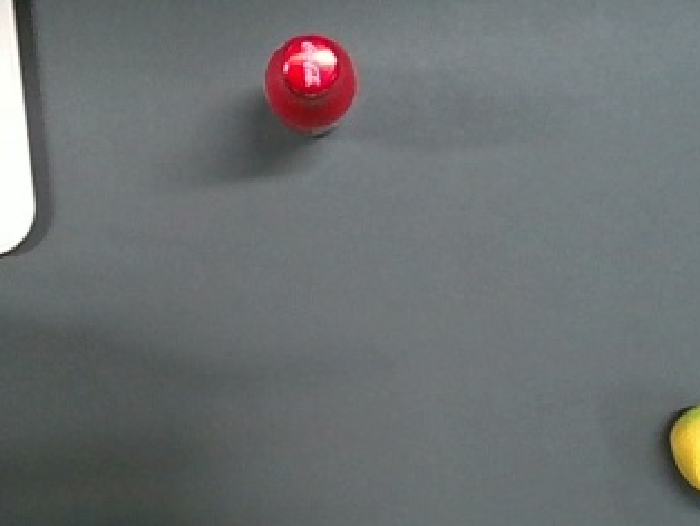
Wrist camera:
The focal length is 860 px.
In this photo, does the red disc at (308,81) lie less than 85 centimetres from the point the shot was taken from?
Yes
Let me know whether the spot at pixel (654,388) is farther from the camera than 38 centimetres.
Yes
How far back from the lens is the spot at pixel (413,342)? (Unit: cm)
About 61.6 centimetres
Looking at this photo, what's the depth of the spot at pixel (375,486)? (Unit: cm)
About 62.5 centimetres
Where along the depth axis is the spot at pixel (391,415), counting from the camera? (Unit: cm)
About 62.0 centimetres
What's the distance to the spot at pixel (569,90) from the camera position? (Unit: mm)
About 605 millimetres
